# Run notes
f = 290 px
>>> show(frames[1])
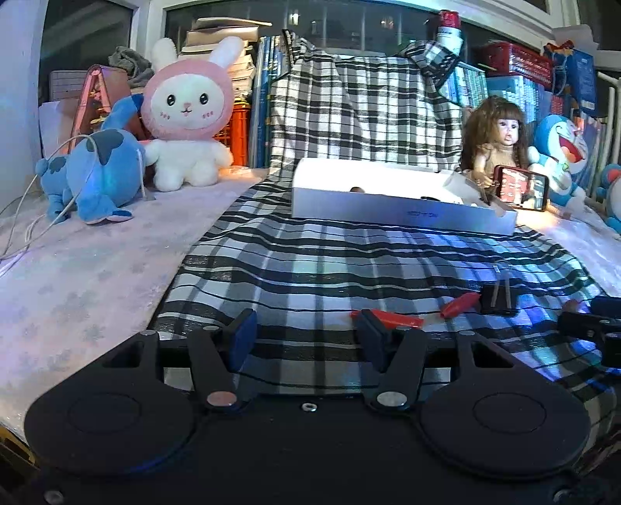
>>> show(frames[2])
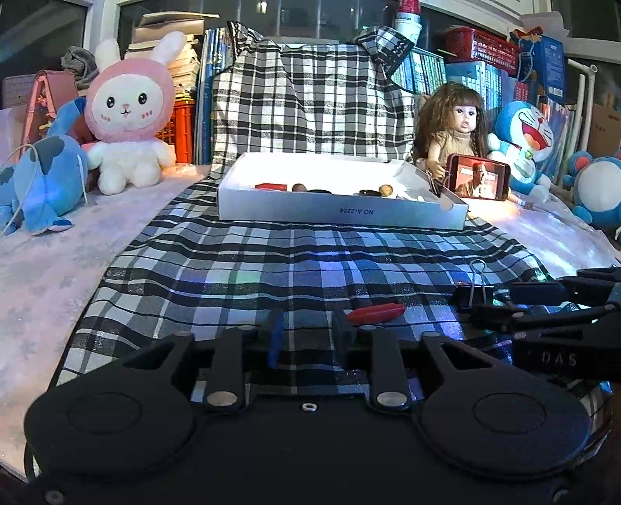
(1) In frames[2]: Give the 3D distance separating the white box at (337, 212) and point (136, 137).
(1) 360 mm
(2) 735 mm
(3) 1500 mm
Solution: (1) 360 mm
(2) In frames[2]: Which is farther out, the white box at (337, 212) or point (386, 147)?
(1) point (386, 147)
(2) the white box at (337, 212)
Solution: (1) point (386, 147)
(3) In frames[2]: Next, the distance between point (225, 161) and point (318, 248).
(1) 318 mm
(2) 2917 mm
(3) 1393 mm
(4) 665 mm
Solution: (1) 318 mm
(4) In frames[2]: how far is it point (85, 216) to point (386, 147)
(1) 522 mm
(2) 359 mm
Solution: (1) 522 mm
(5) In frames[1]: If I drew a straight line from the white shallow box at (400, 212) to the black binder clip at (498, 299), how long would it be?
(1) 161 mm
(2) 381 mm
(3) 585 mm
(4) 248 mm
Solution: (1) 161 mm
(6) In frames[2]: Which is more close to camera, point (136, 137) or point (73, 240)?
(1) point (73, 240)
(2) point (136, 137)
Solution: (1) point (73, 240)
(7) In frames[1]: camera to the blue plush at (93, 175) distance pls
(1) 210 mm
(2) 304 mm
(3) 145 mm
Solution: (2) 304 mm
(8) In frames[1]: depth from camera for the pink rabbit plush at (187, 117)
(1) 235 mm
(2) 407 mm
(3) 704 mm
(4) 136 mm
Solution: (2) 407 mm
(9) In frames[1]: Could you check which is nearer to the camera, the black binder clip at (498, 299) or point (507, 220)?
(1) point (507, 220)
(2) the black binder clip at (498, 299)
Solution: (2) the black binder clip at (498, 299)
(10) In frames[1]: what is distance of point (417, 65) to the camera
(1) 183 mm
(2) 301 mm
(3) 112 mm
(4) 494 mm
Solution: (4) 494 mm
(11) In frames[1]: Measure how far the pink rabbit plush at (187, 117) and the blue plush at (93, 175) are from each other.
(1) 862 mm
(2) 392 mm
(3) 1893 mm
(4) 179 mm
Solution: (4) 179 mm
